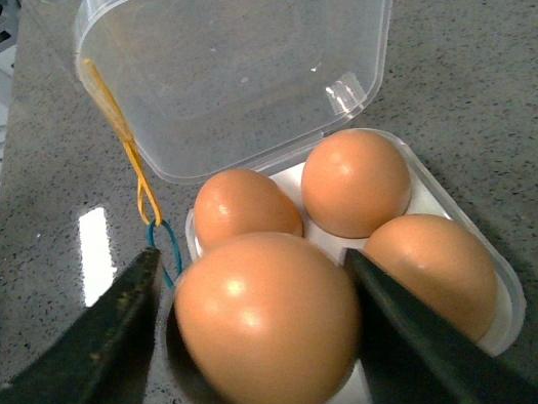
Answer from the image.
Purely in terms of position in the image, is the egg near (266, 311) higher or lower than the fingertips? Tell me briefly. In the image, the egg near (266, 311) appears lower than the fingertips.
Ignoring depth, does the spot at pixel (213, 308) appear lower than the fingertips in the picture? Yes.
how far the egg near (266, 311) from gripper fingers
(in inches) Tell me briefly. Distance from the claw tips to the egg near (266, 311) is estimated at 1.0 in.
